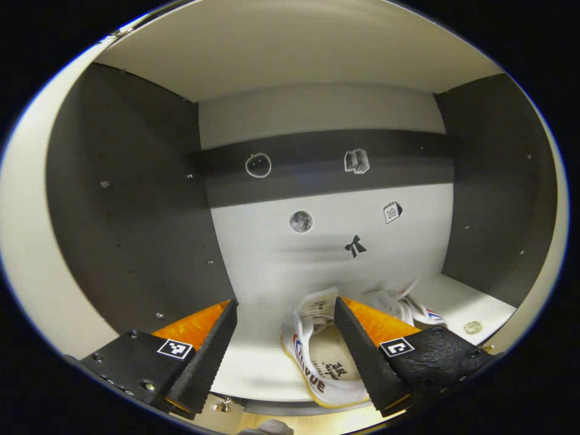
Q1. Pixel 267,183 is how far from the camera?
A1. 11.7 in

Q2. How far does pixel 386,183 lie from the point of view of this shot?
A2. 11.7 in

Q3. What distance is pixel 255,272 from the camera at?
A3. 13.2 in

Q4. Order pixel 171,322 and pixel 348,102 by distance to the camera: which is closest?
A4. pixel 171,322

